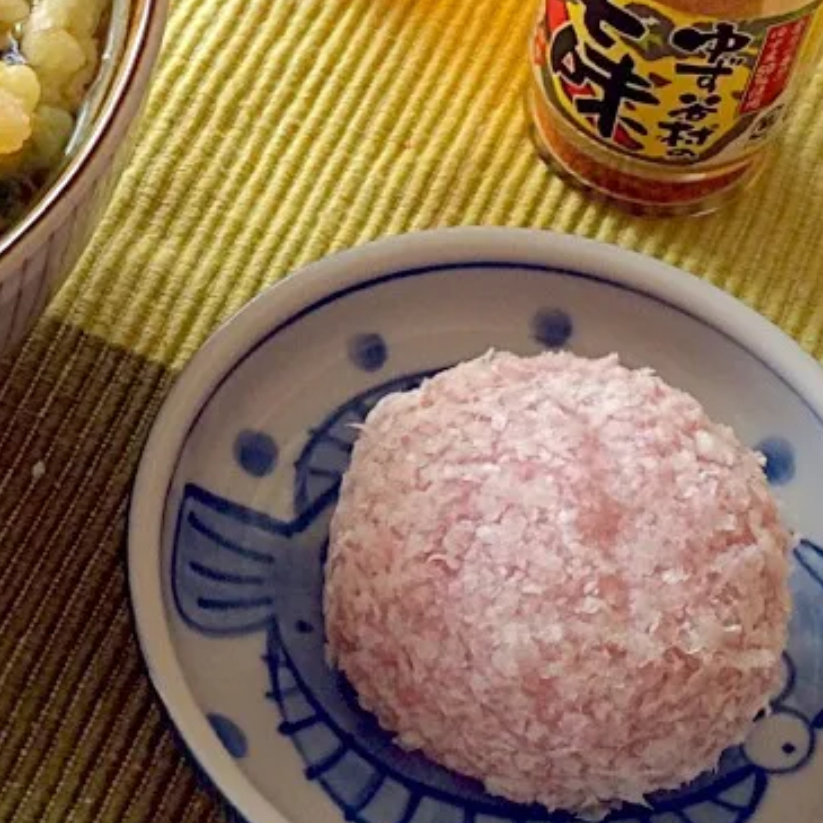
the pink rice ball breadth: 0.067 m
